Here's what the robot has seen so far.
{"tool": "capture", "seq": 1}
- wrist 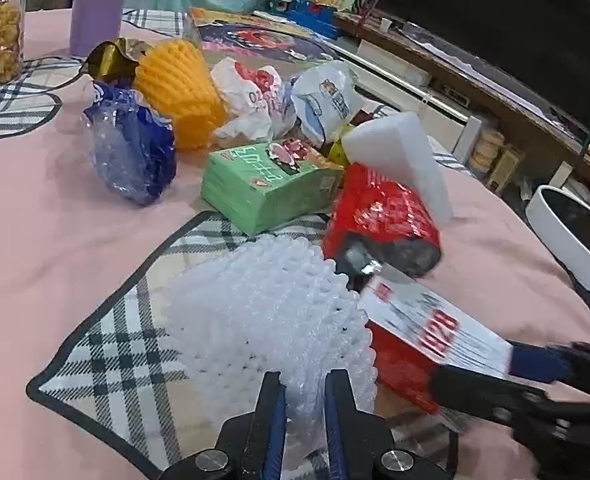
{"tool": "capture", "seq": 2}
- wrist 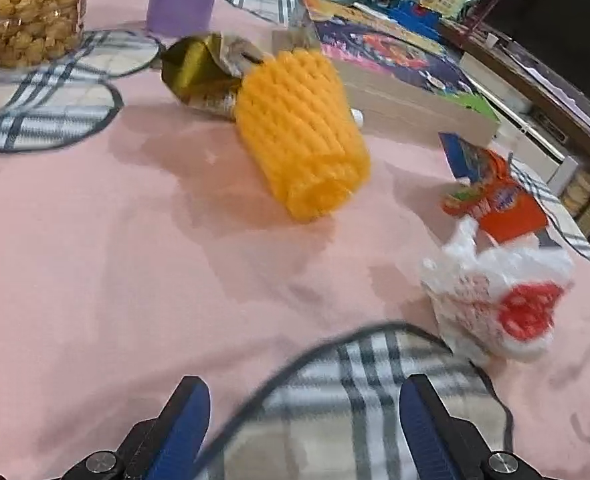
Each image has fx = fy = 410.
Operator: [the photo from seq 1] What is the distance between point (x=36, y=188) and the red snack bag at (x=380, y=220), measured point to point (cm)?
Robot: I'd say 20 cm.
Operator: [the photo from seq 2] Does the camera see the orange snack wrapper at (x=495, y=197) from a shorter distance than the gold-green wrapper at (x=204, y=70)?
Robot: no
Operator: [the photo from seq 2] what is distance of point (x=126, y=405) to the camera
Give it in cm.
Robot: Maybe 12 cm.
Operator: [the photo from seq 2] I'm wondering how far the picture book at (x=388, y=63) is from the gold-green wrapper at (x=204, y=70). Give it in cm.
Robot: Somewhere around 18 cm.
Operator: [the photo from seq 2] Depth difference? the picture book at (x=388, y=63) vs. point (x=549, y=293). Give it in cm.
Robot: 16 cm, approximately.
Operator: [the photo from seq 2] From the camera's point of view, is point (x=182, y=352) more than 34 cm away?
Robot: no
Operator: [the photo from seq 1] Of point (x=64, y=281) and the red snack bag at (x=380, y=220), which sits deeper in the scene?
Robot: The red snack bag at (x=380, y=220) is further away.
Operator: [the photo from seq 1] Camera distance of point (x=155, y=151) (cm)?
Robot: I'd estimate 22 cm.
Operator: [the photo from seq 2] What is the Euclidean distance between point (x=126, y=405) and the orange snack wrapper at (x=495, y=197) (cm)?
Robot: My estimate is 24 cm.
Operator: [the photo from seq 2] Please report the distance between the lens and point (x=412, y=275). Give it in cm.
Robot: 21 cm from the camera.
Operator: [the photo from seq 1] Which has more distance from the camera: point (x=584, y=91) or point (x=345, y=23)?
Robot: It would be point (x=345, y=23).
